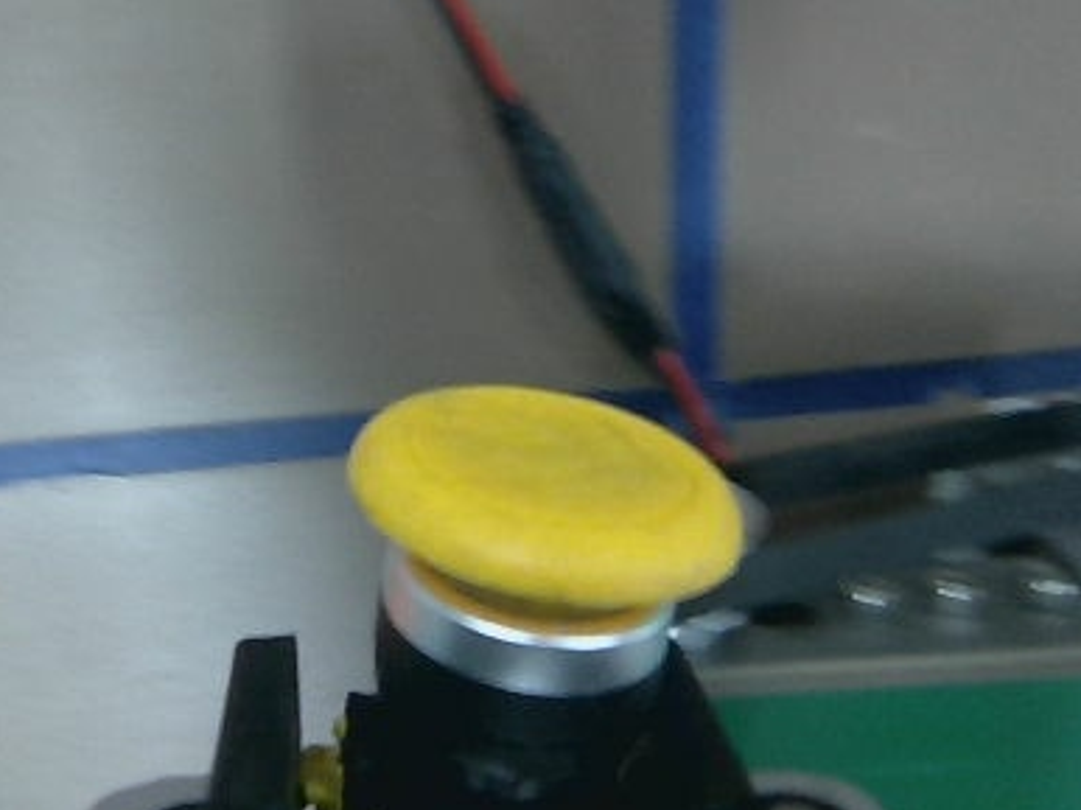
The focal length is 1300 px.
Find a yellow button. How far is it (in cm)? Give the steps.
Position in the image: (547, 497)
Opposite edges: (351, 471), (739, 527)
Span in pixels = sqrt((739 - 351)^2 + (527 - 471)^2) = 392 px
Real span: about 3.8 cm
Distance from the camera = focal length * real span / span in pixels = 1300 * 3.8 / 392 = 12.6 cm
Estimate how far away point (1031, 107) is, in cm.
25.1
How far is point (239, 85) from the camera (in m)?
0.247
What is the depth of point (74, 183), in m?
0.252
